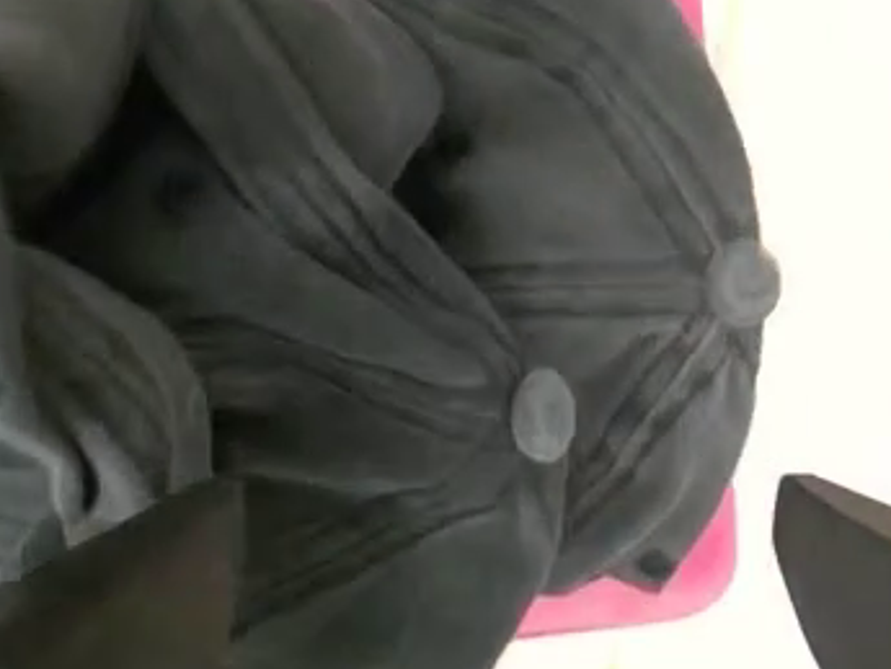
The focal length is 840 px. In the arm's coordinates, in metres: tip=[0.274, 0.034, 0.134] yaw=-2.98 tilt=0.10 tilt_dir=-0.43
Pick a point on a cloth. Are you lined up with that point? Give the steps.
Cloth: pixel (287, 223)
Spot straight below the gripper: (518, 410)
Offset right in the image ≈ -0.038 m
Offset up in the image ≈ 0.035 m
Image right, in the arm's axes = (cos(yaw), sin(yaw)) = (cos(-2.98), sin(-2.98)) = (-0.987, -0.161)
Image up, in the arm's axes = (-sin(yaw), cos(yaw)) = (0.161, -0.987)
Move = offset right × image right + offset up × image up = -0.038 × (-0.987, -0.161) + 0.035 × (0.161, -0.987) = (0.043, -0.028) m
Goal = tip + move = (0.274, 0.034) + (0.043, -0.028) = (0.317, 0.006) m
Distance to move = √(0.043² + (-0.028)²) = 0.051 m
Lined up (within 0.02 m)? 0.051 ≥ 0.02, so no
